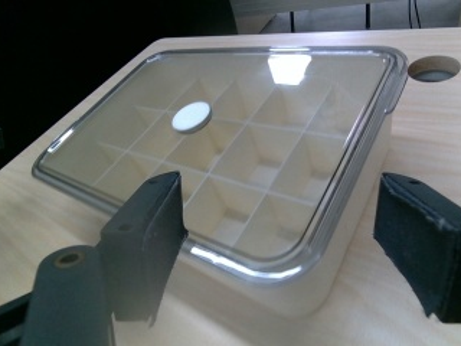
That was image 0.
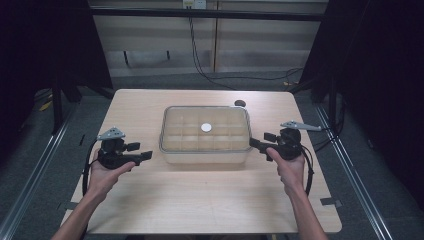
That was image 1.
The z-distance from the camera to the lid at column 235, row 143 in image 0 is 27.2 centimetres.
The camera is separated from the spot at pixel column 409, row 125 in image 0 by 27.7 centimetres.
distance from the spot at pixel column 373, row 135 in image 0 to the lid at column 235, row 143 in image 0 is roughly 12.2 centimetres
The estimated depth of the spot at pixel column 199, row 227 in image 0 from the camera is 25.4 centimetres.
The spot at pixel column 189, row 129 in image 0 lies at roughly 25.2 centimetres from the camera.
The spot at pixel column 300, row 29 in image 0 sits 188.2 centimetres from the camera.
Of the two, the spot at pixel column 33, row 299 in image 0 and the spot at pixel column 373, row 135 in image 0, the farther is the spot at pixel column 373, row 135 in image 0.
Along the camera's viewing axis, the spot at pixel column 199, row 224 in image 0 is 25.3 centimetres out.
